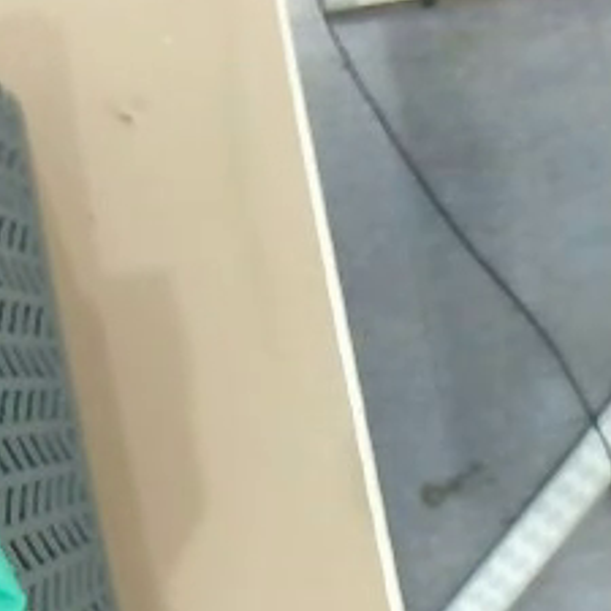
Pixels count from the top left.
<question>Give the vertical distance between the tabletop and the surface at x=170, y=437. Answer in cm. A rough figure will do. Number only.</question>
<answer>0</answer>
